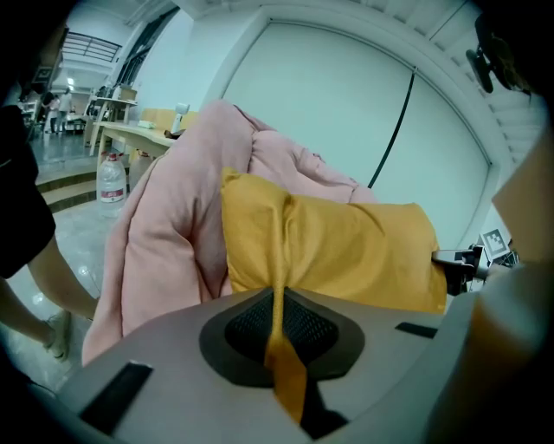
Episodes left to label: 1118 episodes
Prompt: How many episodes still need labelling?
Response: There are 1118 episodes left to label.

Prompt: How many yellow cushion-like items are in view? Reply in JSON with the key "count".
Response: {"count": 1}

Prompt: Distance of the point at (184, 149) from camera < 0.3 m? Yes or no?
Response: yes

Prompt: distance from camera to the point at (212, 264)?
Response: 0.184 m

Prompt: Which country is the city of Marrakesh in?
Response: Marrakesh is in Morocco.

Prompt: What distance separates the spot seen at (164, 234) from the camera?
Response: 0.110 m

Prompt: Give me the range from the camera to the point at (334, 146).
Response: 1.001 m

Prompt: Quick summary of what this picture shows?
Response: A wide-angle wrist-camera view of a gripper up close to a yellow cushion-like item and a bulky pink padded fabric, with a workshop-like room and tables behind.

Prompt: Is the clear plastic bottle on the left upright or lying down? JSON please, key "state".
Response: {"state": "upright"}

